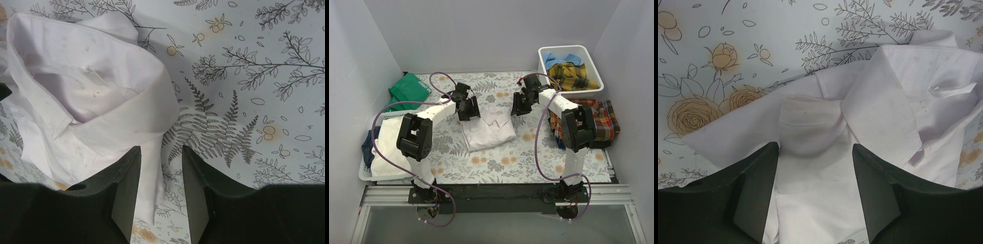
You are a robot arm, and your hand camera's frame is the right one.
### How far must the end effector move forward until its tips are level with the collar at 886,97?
roughly 2.9 centimetres

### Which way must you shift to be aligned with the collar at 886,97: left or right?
right

